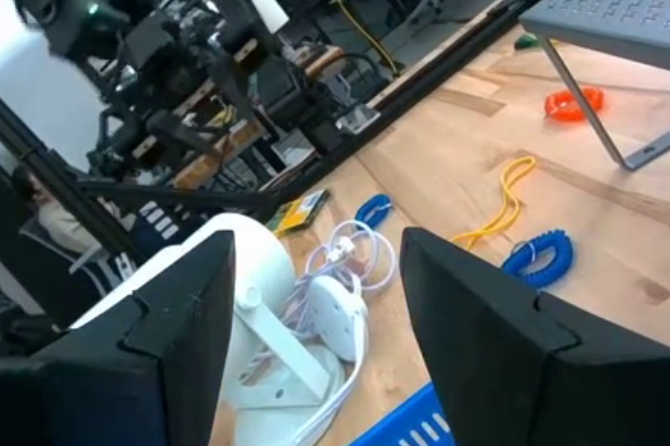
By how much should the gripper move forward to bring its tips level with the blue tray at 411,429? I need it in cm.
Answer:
9.0 centimetres
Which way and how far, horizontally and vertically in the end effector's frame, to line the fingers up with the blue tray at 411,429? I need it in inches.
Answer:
2.1 inches right / 5.9 inches down
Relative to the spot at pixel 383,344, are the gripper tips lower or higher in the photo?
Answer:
higher
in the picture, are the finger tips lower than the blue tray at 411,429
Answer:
no
